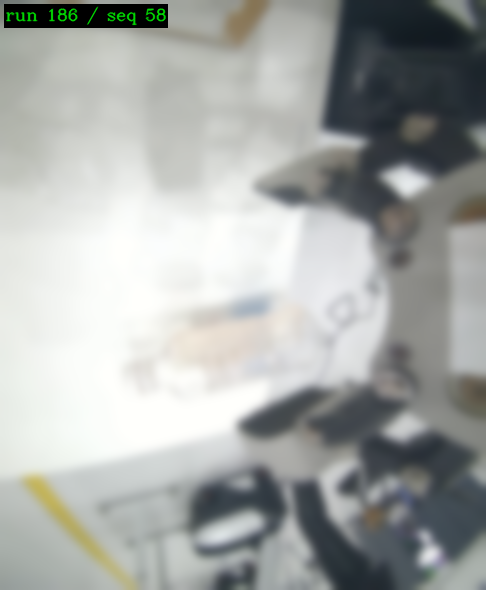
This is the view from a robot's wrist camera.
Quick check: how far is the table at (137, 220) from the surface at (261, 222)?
103 mm
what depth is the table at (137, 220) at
168 mm
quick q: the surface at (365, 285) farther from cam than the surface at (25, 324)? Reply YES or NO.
YES
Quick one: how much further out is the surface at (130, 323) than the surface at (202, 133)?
47 mm
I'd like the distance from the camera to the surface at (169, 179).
163 mm
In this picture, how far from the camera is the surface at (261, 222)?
200 mm
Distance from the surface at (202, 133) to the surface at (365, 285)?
1246 mm
